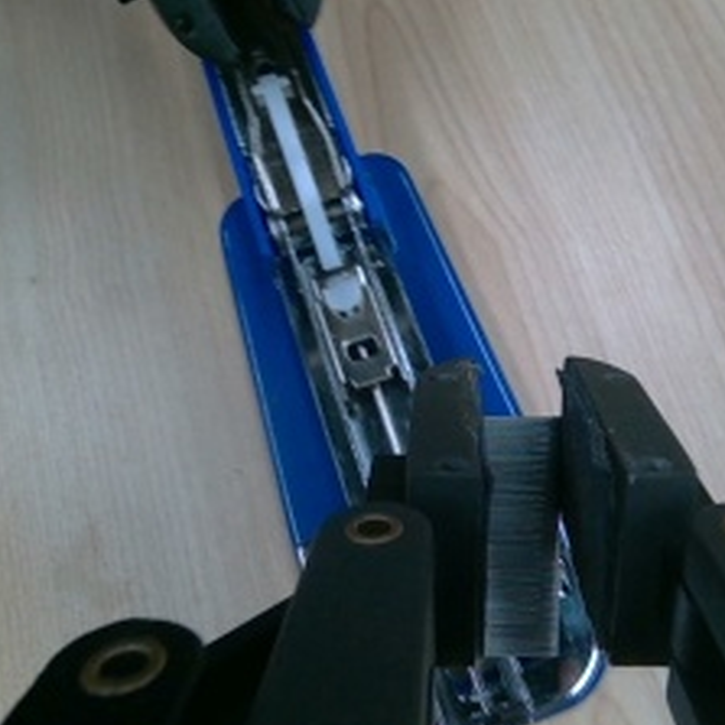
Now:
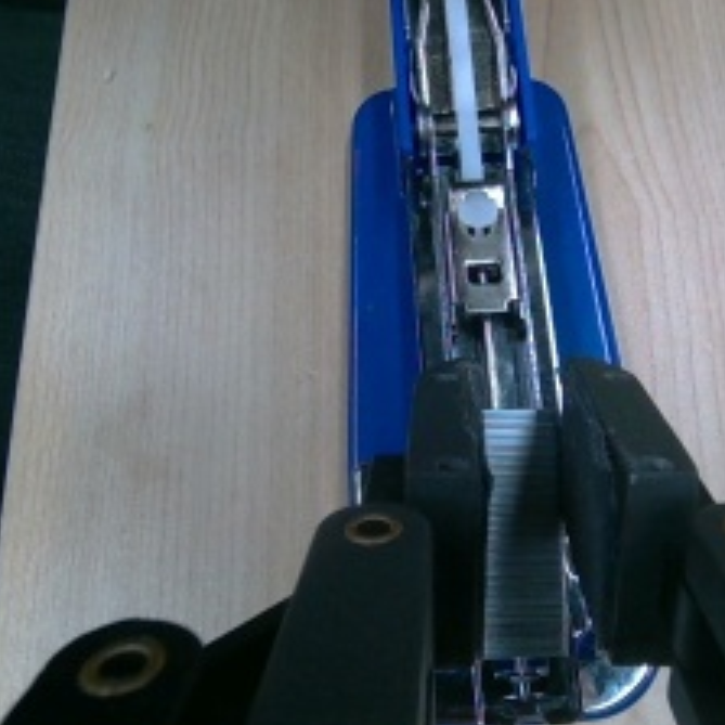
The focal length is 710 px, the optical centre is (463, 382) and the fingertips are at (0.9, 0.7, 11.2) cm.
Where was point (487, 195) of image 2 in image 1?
[349, 277]
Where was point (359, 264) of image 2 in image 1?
[256, 361]
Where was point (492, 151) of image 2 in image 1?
[345, 234]
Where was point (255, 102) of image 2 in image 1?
[127, 233]
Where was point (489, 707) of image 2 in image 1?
out of view
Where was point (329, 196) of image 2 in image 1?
[216, 302]
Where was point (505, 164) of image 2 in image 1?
[357, 245]
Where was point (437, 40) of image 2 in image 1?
[272, 148]
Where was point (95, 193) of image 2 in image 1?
out of view
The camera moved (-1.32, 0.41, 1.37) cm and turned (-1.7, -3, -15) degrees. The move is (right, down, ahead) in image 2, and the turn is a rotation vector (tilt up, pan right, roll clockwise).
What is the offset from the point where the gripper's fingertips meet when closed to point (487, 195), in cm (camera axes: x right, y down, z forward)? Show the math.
Match in image 1: (349, 277)
Lens distortion: small
Without the rotation = (349, 277) rotated by (1.7, 3, 15) degrees = (420, 235)
Parallax in x = 420 - 487 = -67 px
Pixels from centre = 420 - 463 = -43 px
Depth = (focal length * move right - pixels from centre * move ahead) / parallax = (710 * (-1.32) - (-43) * 1.37) / (-67) = (-937.2 - (-58.91)) / (-67) = -878.29 / (-67) = 13.1 cm
Right of the camera = (x - centre x) * depth / focal length = (487 - 463) * 13.1 / 710 = 0.4 cm
Down from the camera = (y - centre y) * depth / focal length = (195 - 382) * 13.1 / 710 = -3.5 cm
Offset = (right, down, depth) - fingertips = (0.4, -3.5, 13.1) - (0.9, 0.7, 11.2) = (-0.5, -4.2, 1.9) cm
Between the fingers? no
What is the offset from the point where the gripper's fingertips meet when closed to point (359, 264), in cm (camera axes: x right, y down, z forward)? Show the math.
Match in image 1: (256, 361)
Lens distortion: small
Without the rotation = (256, 361) rotated by (1.7, 3, 15) degrees = (310, 293)
Parallax in x = 310 - 359 = -49 px
Pixels from centre = 310 - 463 = -153 px
Depth = (focal length * move right - pixels from centre * move ahead) / parallax = (710 * (-1.32) - (-153) * 1.37) / (-49) = (-937.2 - (-209.61)) / (-49) = -727.59 / (-49) = 14.8 cm
Right of the camera = (x - centre x) * depth / focal length = (359 - 463) * 14.8 / 710 = -2.2 cm
Down from the camera = (y - centre y) * depth / focal length = (264 - 382) * 14.8 / 710 = -2.5 cm
Offset = (right, down, depth) - fingertips = (-2.2, -2.5, 14.8) - (0.9, 0.7, 11.2) = (-3.1, -3.2, 3.6) cm
Between the fingers? no
